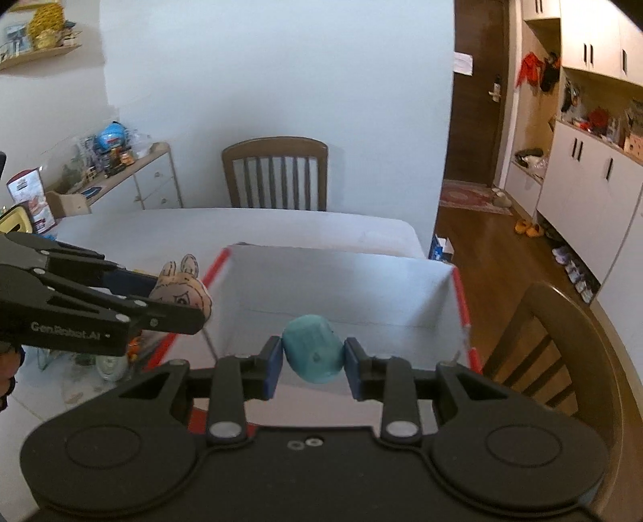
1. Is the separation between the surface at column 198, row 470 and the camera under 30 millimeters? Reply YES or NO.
NO.
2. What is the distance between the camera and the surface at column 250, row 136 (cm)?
120.5 centimeters.
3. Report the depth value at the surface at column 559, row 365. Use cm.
36.9 centimeters.
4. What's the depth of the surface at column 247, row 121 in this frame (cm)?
115.9 centimeters.
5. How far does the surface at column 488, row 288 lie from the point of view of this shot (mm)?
1549 millimeters.
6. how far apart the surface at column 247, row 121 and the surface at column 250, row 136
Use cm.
7.4 centimeters.
